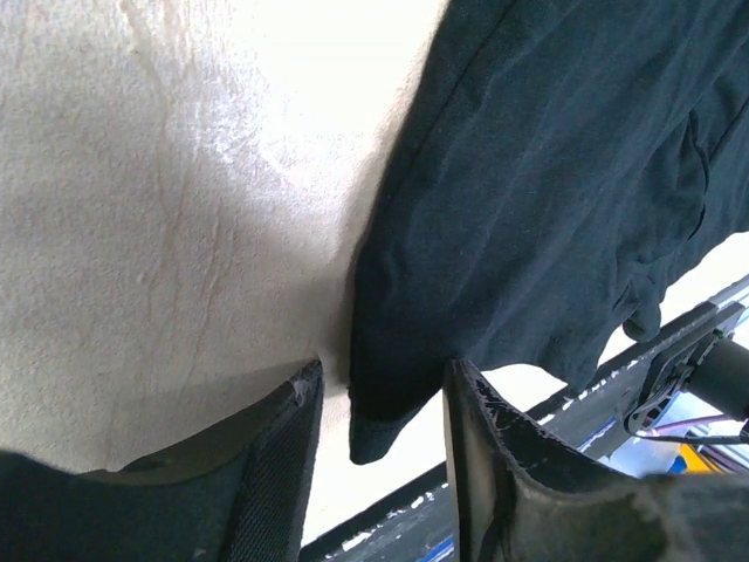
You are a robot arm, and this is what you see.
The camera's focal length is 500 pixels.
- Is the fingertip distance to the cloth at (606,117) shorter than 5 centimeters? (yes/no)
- no
